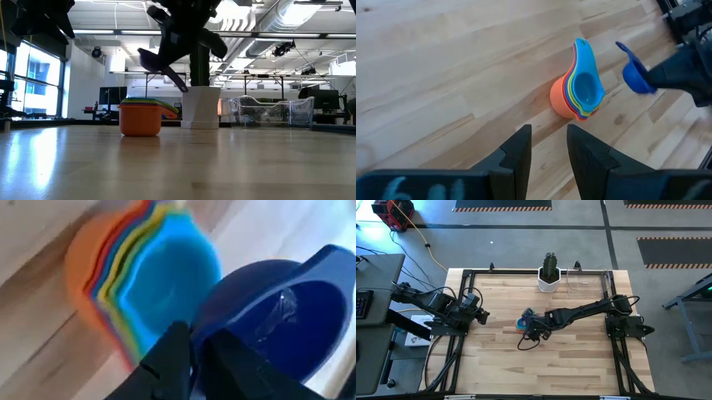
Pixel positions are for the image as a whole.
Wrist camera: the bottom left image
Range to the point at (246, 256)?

Close to 314 mm.

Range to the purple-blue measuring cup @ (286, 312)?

Close to 131 mm.

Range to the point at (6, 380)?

Close to 202 mm.

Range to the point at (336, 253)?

Close to 108 mm.

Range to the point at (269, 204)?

Close to 321 mm.

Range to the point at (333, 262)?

Close to 109 mm.

